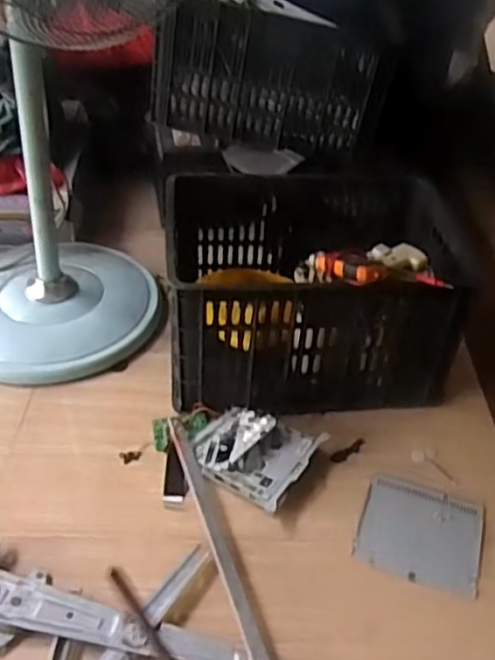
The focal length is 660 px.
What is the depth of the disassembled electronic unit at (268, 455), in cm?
103.6
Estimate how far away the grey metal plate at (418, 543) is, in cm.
97.2
